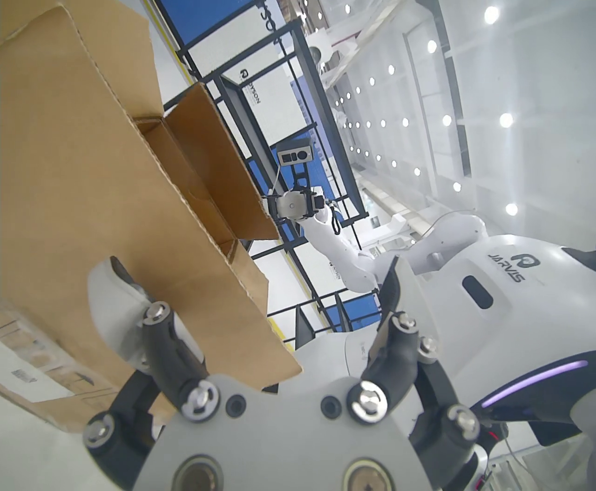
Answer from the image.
- Range to pixel [245, 418], in centimetres?
- Around 5.5 cm
- how far away is pixel [107, 212] from the camera in this shot
In centimetres, please.
- Around 9.0 cm
- Pixel [67, 78] further away than pixel [405, 147]?
- No
- does pixel [409, 364] sit closer to the lens than pixel [443, 83] does
- Yes
- How distant is pixel [67, 78] from pixel [405, 147], in centimetres?
- Around 725.2 cm
- How far is pixel [107, 212] to pixel [409, 364], in centimetres?
- Around 12.5 cm
- If you stretched a string from pixel [245, 418] straight to pixel [442, 152], how long would it be, in centimetres?
- Around 668.4 cm
